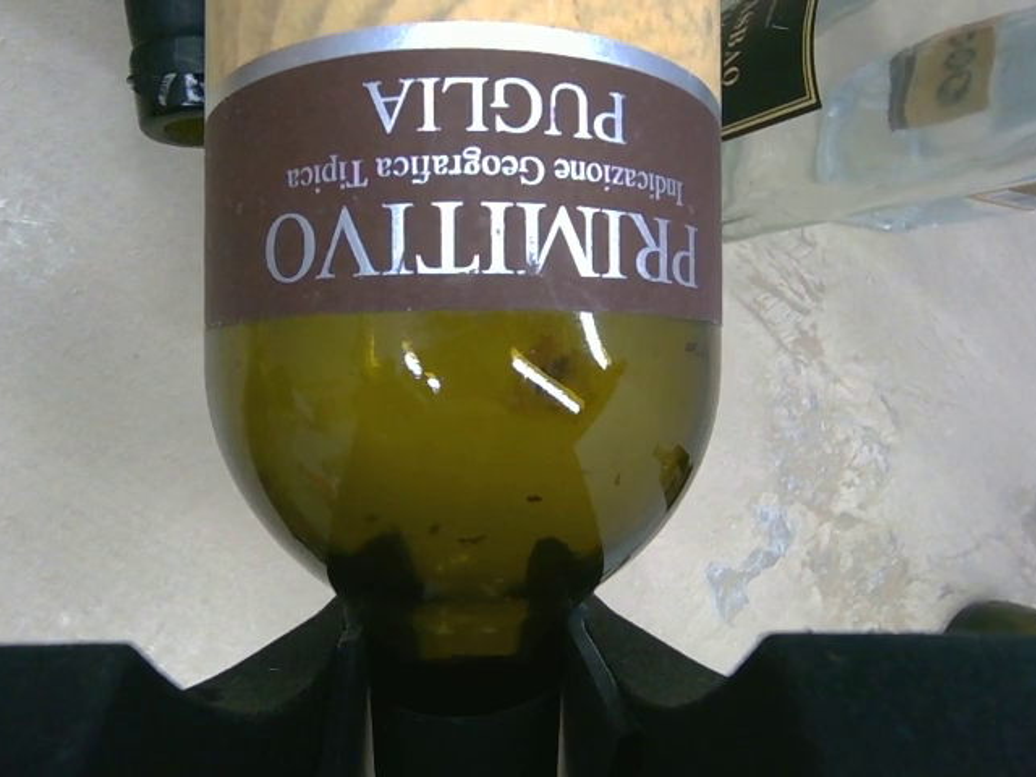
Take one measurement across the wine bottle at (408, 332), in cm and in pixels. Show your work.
Real span ≈ 6.4 cm
Edges: (208, 332), (717, 332)
Apparent span = 717 − 208 = 509 px
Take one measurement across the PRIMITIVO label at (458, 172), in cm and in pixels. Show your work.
Real span ≈ 6.3 cm
Edges: (208, 175), (719, 170)
Apparent span = √((719 − 208)² + (175 − 170)²) = 511 px
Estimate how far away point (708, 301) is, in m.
0.087
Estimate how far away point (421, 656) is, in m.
0.090
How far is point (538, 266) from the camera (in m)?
0.072
